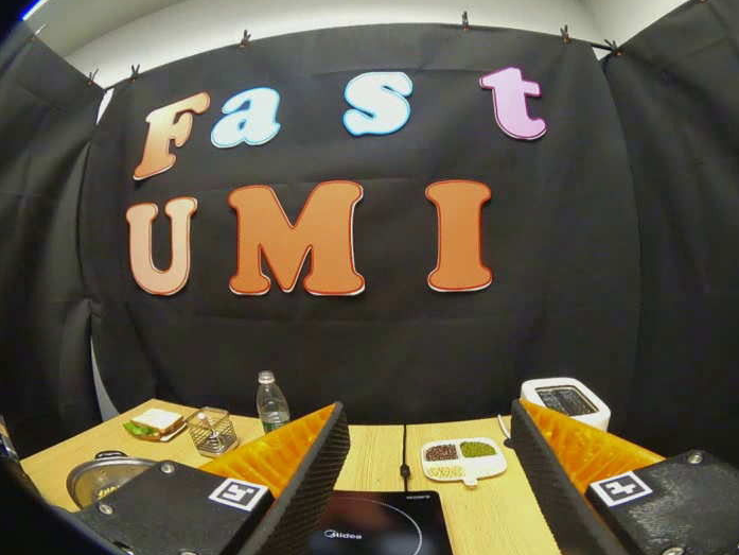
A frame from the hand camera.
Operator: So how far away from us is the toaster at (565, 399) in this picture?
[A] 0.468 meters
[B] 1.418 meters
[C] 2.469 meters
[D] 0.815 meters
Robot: A
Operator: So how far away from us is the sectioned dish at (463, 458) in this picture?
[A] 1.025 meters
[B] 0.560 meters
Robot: B
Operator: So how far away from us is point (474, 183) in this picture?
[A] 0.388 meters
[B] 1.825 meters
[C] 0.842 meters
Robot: C
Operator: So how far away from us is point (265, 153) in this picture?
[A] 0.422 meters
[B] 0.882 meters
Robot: B
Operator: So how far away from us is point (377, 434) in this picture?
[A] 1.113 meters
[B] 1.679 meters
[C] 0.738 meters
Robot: C
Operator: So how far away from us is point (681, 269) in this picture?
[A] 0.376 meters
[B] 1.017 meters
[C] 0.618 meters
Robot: C
